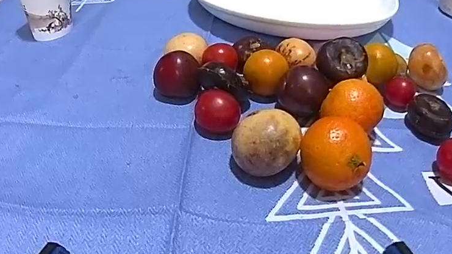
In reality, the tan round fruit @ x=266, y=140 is 4.2 centimetres wide.
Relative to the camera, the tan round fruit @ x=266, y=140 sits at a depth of 22.3 centimetres.
